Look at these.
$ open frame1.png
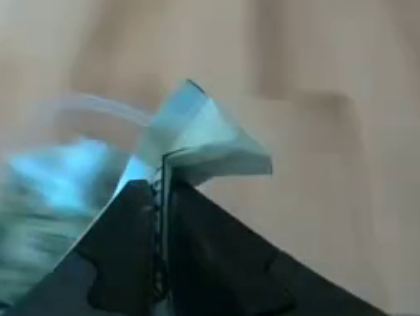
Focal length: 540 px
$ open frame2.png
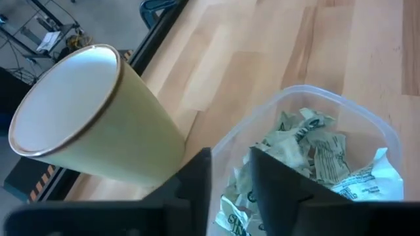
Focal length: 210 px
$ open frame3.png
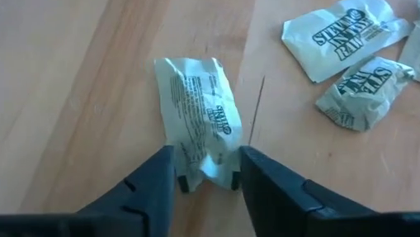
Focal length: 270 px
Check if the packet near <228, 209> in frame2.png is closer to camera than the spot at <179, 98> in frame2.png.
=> yes
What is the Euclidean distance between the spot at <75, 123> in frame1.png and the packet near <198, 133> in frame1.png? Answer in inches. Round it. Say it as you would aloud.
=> seven inches
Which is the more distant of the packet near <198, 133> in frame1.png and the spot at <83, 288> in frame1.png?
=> the packet near <198, 133> in frame1.png
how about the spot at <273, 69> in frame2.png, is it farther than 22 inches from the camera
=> no
